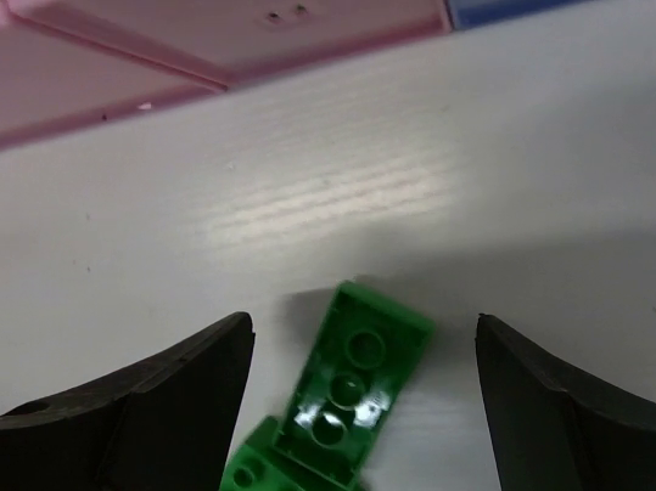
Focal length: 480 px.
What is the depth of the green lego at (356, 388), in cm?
15.7
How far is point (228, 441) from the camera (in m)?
0.128
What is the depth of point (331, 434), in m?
0.162
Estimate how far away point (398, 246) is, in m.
0.153
